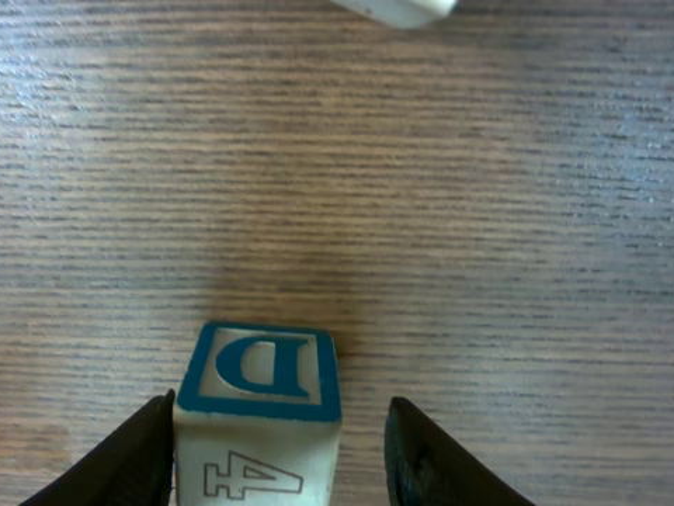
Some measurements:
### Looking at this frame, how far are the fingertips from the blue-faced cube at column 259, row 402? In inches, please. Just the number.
0.6

